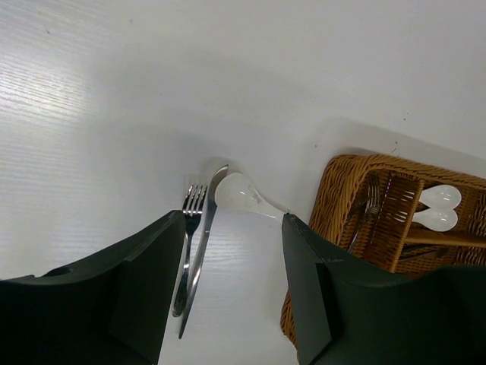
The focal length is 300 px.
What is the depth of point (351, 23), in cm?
34.5
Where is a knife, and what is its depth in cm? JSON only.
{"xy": [222, 172], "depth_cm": 32.7}
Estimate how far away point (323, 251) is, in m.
0.093
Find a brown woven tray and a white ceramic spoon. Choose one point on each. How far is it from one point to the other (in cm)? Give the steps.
Brown woven tray: pixel (387, 233), depth ≈ 41.7 cm
White ceramic spoon: pixel (441, 220), depth ≈ 47.7 cm
Offset across the image ≈ 11.8 cm
Depth offset = 47.7 - 41.7 = 6.0 cm
Distance = sqrt(offset across the image^2 + depth offset^2) = sqrt(11.8^2 + 6.0^2) = 13.2 cm
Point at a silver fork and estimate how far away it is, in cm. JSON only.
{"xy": [193, 204], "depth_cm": 32.2}
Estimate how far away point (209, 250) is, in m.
0.347
